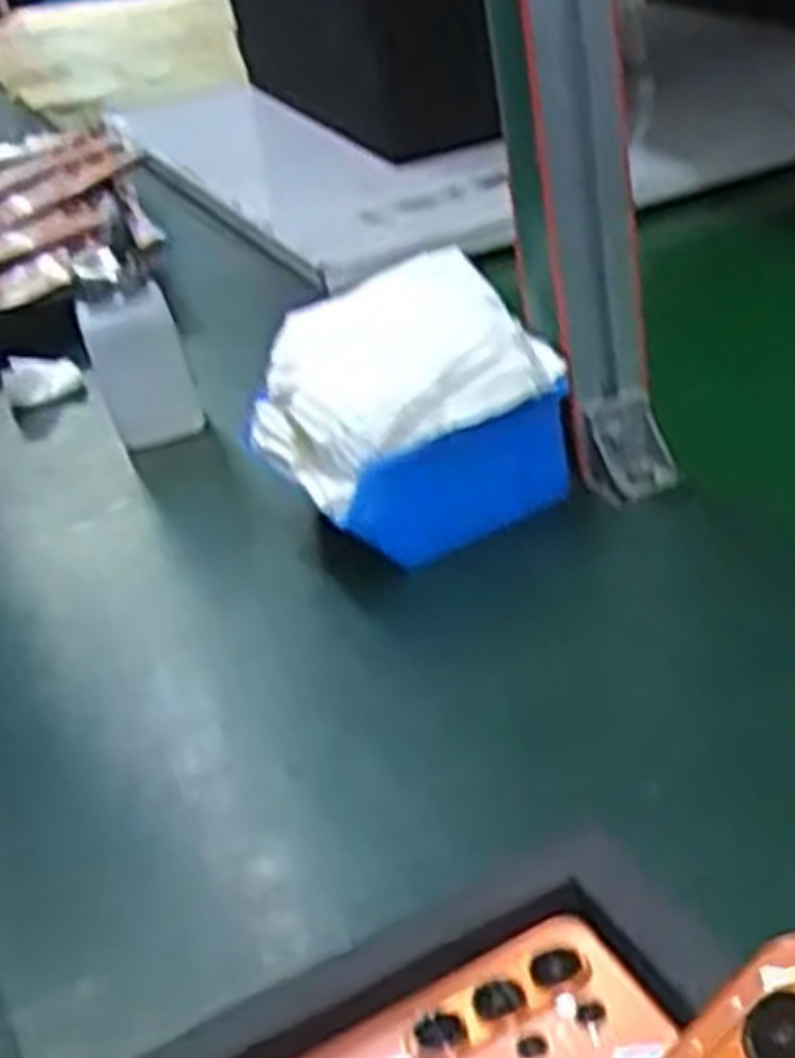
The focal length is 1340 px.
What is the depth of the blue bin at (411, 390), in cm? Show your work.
Opposite edges: (279, 474), (552, 349)
Real size: about 14.6 cm
Apparent size = sqrt((552 - 279)^2 + (474 - 349)^2) = 300 px
Depth = focal length * real size / apparent size = 1340 * 14.6 / 300 = 65.2 cm
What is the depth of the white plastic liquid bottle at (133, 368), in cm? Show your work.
Opposite edges: (114, 292), (164, 449)
Real size: about 9.5 cm
Apparent size = sqrt((164 - 114)^2 + (449 - 292)^2) = 165 px
Depth = focal length * real size / apparent size = 1340 * 9.5 / 165 = 77.2 cm
